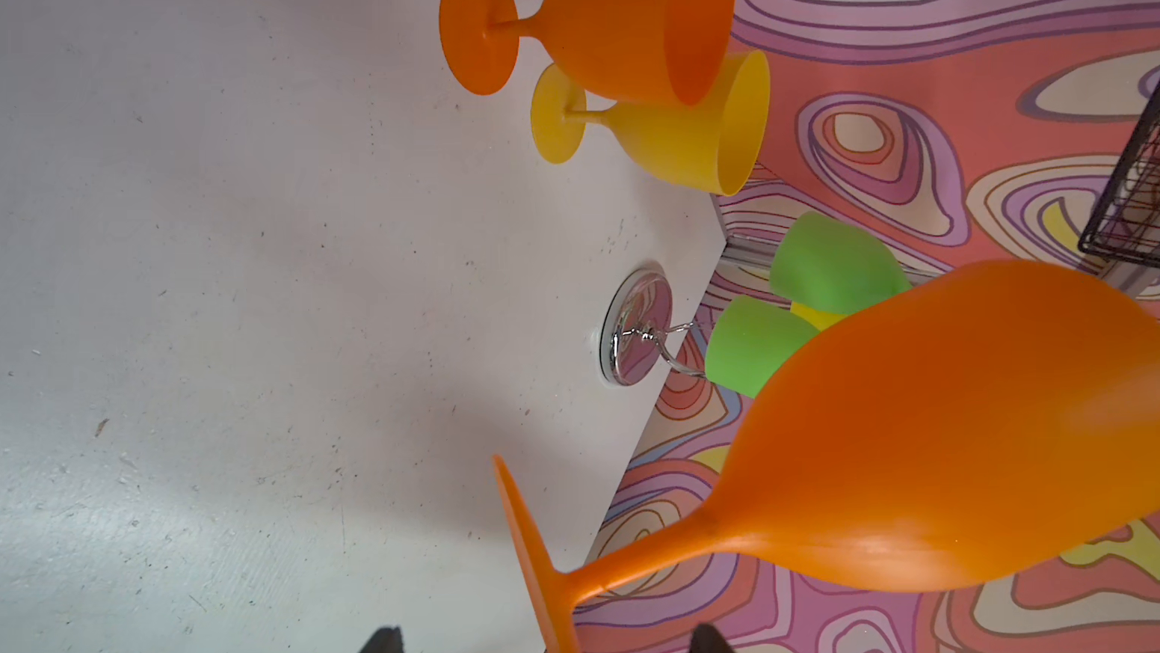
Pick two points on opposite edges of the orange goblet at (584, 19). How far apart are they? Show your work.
True size ≈ 18.5 cm
Opposite edges: (439, 19), (731, 19)
Size in the image = 731 − 439 = 292 px
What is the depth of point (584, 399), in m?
0.632
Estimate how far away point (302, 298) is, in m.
0.320
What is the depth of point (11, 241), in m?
0.216
